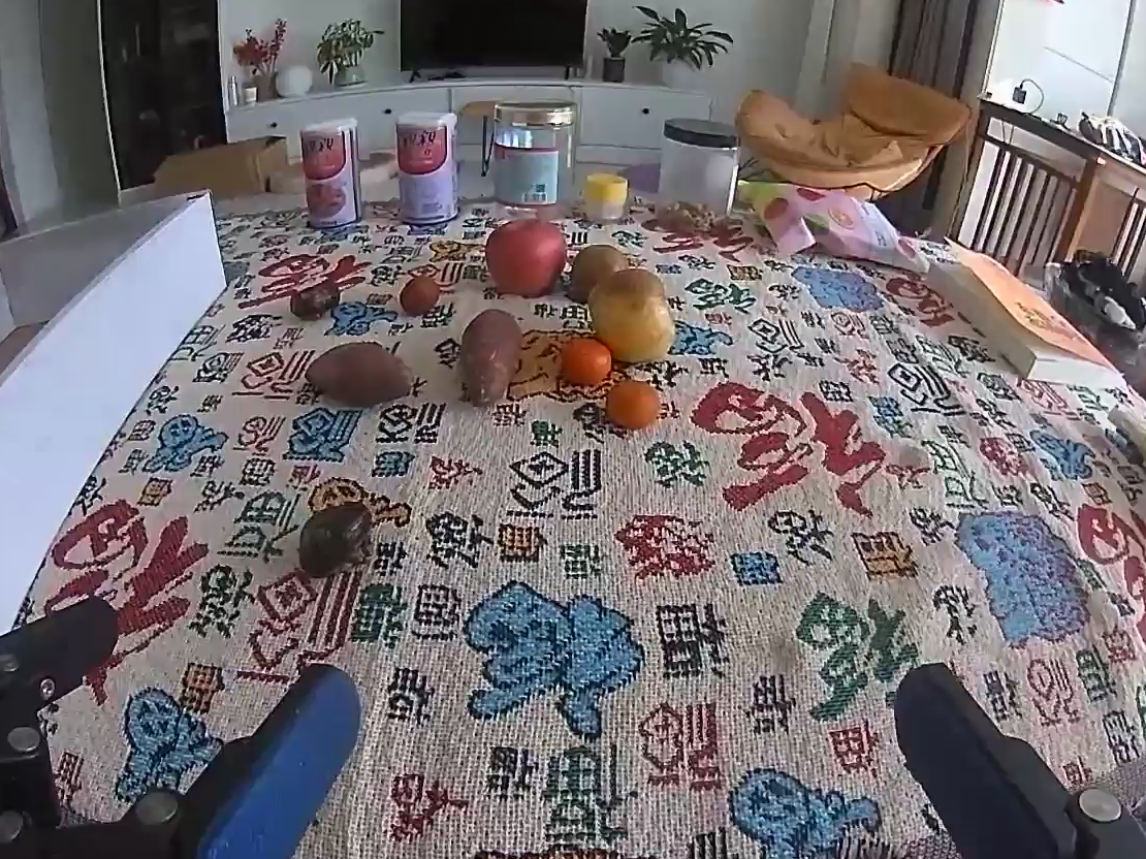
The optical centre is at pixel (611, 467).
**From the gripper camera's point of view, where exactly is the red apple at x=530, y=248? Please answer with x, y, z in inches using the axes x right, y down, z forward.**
[-2.8, -7.3, 18.4]

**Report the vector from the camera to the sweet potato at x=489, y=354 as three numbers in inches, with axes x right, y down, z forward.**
[-3.1, -3.1, 14.8]

